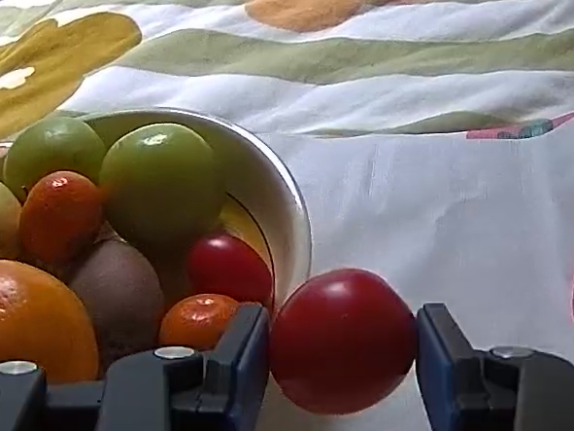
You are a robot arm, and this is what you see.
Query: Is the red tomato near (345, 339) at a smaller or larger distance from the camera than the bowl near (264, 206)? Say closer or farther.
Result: closer
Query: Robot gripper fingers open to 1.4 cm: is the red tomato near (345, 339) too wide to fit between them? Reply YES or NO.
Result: YES.
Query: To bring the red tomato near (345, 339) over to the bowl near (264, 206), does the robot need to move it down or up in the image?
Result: up
